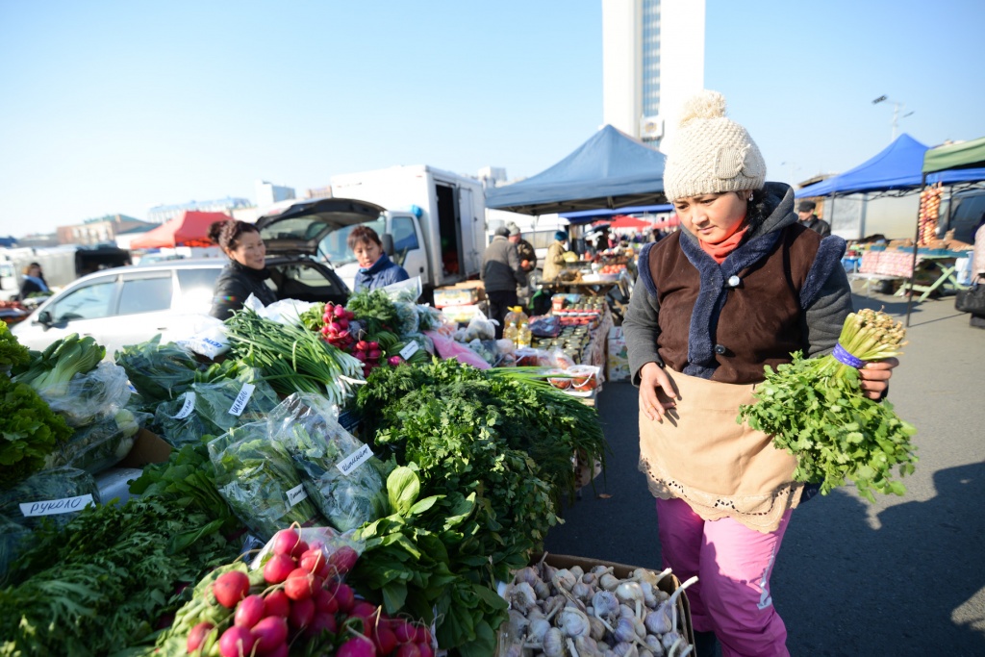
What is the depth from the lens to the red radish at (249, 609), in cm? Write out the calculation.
Opposite edges: (249, 595), (249, 628)
Physical span across the view ≈ 6.3 cm
Span in pixels = 628 − 595 = 33 px
Focal length ≈ 460 px
Distance = focal length × physical span / span in pixels = 460 × 6.3 / 33 = 87.8 cm
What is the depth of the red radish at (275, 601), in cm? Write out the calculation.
Opposite edges: (278, 588), (278, 616)
Physical span across the view ≈ 5.4 cm
Span in pixels = 616 − 588 = 28 px
Distance = focal length × physical span / span in pixels = 460 × 5.4 / 28 = 88.7 cm
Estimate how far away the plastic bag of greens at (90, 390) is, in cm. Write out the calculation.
Opposite edges: (53, 410), (127, 375)
Physical span across the view ≈ 30.5 cm
Span in pixels = √((127 − 53)² + (410 − 375)²) = 82 px
Distance = focal length × physical span / span in pixels = 460 × 30.5 / 82 = 171.1 cm
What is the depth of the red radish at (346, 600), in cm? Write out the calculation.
Opposite edges: (340, 583), (348, 613)
Physical span across the view ≈ 6.8 cm
Span in pixels = √((348 − 340)² + (613 − 583)²) = 31 px
Distance = focal length × physical span / span in pixels = 460 × 6.8 / 31 = 100.9 cm
